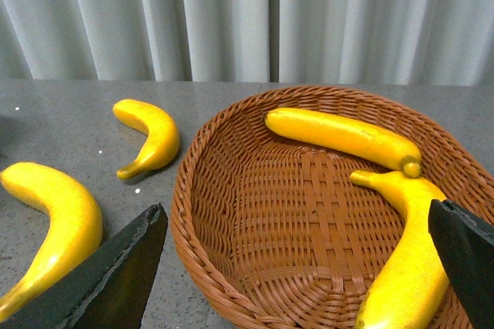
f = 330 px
Does the banana basket at (x=246, y=215) appear on the left or right relative to the tool tip?
Left

Give the up/down error between the gripper's forward axis and the banana basket at (x=246, y=215), measured in the wrist camera view.
Down 5.8 inches

Along the line the hand is pointing, how far ahead of the fingertips does the banana basket at (x=246, y=215) lie?
Around 5.9 inches

